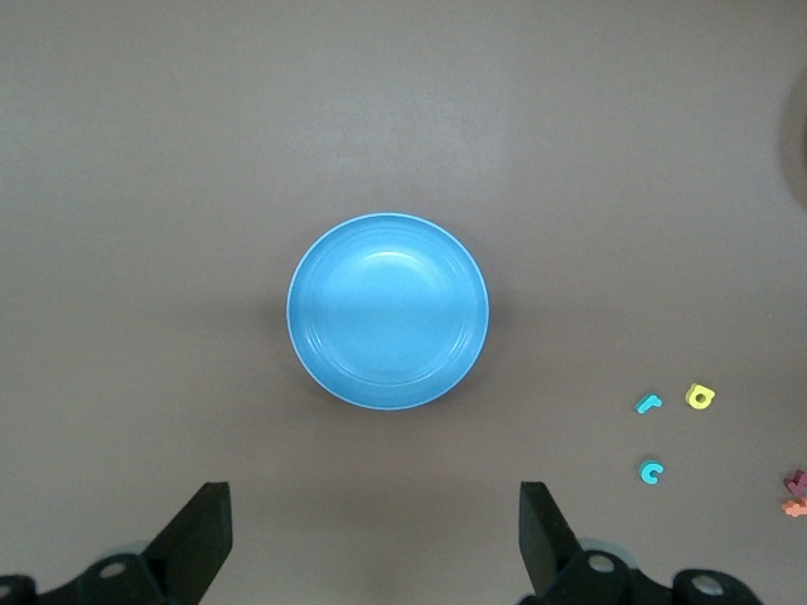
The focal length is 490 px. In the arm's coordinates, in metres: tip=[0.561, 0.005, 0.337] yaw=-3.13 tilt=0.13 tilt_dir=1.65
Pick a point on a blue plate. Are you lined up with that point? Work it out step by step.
Blue plate: at (387, 305)
Where the gripper would land: (393, 296)
Error right in the image ≈ -0.006 m
Error up in the image ≈ -0.010 m
Image right, in the arm's axes = (cos(yaw), sin(yaw)) = (cos(-3.13), sin(-3.13)) = (-1.000, -0.012)
Image up, in the arm's axes = (-sin(yaw), cos(yaw)) = (0.012, -1.000)
Move = error right * image right + error up * image up = -0.006 * (-1.000, -0.012) + (-0.010) * (0.012, -1.000) = (0.006, 0.010) m
Target = tip + move = (0.561, 0.005) + (0.006, 0.010) = (0.567, 0.015) m
Distance to move = sqrt(0.006^2 + 0.010^2) = 0.012 m
Lined up (within 0.02 m)? 0.012 < 0.02, so yes
